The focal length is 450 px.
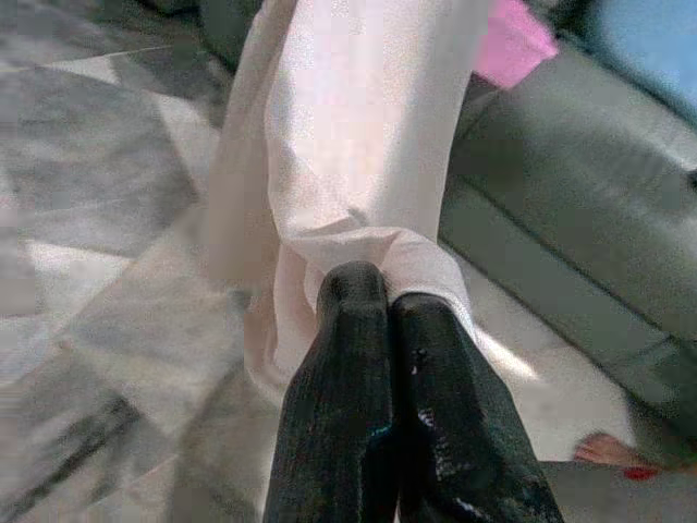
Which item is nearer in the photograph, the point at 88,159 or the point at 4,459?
the point at 4,459

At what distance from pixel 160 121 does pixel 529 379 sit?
0.984 meters

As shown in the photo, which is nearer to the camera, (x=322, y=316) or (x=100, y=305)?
(x=322, y=316)

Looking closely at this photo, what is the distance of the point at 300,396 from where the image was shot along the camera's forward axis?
2.43 inches

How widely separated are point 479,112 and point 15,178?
2.800ft

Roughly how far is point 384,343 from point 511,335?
1012 millimetres

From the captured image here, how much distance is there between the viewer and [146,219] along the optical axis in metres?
0.843

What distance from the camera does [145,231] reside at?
0.831 meters

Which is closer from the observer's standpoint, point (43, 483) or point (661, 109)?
point (43, 483)

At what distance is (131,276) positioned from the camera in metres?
0.778

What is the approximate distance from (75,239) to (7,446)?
349mm

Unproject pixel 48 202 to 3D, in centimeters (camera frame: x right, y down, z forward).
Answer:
(-55.6, -11.1, 80.0)

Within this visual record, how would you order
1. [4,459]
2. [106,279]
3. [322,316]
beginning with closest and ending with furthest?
[322,316] < [4,459] < [106,279]

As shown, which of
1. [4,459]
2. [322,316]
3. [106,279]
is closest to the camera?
[322,316]

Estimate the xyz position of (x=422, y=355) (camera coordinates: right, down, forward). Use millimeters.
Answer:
(10, 14, 65)

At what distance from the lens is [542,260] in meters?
0.902

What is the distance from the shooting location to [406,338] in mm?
69

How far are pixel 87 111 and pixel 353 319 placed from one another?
105.2cm

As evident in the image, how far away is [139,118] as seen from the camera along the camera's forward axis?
3.096 ft

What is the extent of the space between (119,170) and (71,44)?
14.55 inches

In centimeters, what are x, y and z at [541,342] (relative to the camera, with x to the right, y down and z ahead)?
(44.3, 18.7, 102.1)

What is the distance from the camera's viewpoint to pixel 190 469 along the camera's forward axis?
2.123ft

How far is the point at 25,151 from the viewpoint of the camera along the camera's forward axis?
2.718ft
